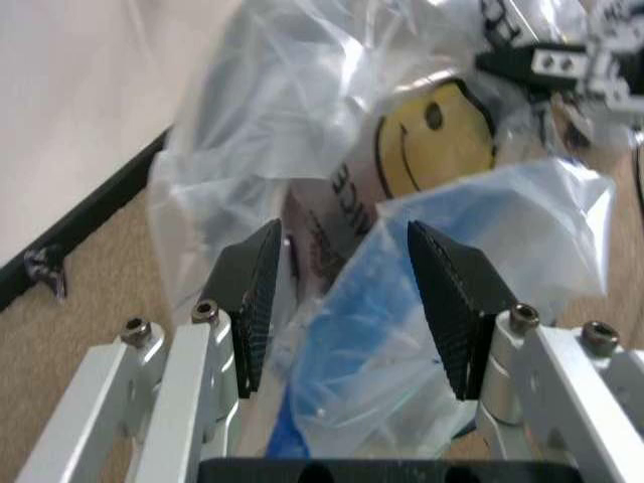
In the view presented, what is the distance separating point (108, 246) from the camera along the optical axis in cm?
49.7

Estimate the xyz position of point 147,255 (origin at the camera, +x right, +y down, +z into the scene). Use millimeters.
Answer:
(-264, 10, 501)

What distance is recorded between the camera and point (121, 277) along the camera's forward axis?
489 mm

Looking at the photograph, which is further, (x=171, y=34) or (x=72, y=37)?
(x=171, y=34)

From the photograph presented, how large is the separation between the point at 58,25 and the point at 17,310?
32.1 cm

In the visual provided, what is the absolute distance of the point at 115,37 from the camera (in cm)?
36.9

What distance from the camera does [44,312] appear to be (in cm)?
46.6

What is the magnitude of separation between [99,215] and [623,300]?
85.4cm

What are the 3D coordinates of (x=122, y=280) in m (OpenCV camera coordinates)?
(-0.296, 0.038, 0.488)

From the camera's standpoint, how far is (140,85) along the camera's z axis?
42.7 centimetres

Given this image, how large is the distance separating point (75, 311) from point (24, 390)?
0.306 feet

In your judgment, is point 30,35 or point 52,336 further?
point 52,336

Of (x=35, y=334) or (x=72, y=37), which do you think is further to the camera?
(x=35, y=334)

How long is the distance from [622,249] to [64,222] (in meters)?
0.900

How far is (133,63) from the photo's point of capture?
1.322 feet

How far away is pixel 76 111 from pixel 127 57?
7.5 cm

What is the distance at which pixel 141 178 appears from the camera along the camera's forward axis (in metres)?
0.512

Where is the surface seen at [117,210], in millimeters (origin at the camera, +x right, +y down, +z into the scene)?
(-317, -42, 510)

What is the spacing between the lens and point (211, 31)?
46.6 cm

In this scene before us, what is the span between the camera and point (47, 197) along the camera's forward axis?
0.418 metres

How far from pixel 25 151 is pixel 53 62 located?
8.8 cm
